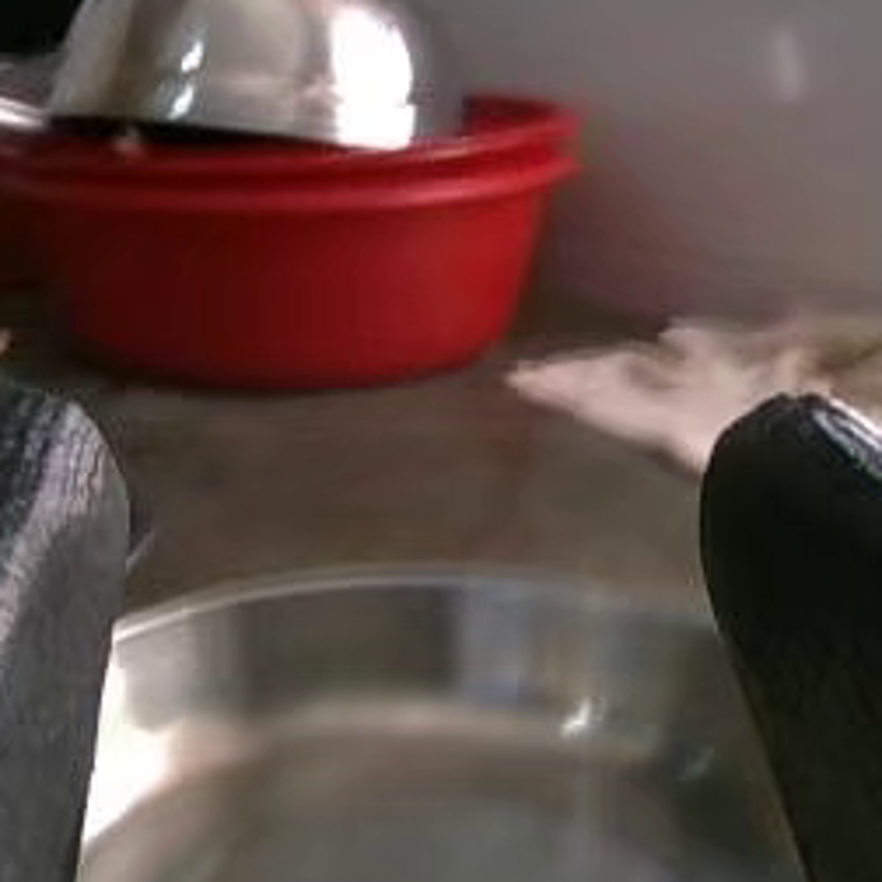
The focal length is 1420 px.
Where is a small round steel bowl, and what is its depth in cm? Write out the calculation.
Location: (243, 54)
Edges: (69, 36), (448, 74)
Apparent size = √((448 − 69)² + (74 − 36)²) = 381 px
Real size ≈ 17.7 cm
Depth = focal length × real size / apparent size = 1420 × 17.7 / 381 = 66.0 cm
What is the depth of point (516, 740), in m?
0.315
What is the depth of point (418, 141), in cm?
62.6
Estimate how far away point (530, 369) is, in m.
0.644
